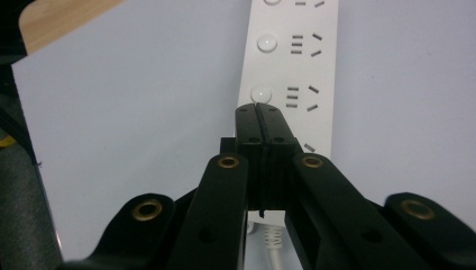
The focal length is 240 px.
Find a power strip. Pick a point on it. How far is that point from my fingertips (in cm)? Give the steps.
Where the fingertips would meet: pixel (259, 139), depth: about 11.2 cm
Power strip: pixel (287, 74), depth: about 18.6 cm
Ahead = object depth - fingertip depth = 18.6 - 11.2 = 7.4 cm
Right of the fingertips: about 2.8 cm
Down from the fingertips: about -4.8 cm
Distance = sqrt(ahead^2 + right^2 + down^2) = sqrt(7.4^2 + 2.8^2 + (-4.8)^2) = 9.3 cm
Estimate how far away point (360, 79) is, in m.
0.205
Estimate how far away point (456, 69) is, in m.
0.193
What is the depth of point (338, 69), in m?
0.211
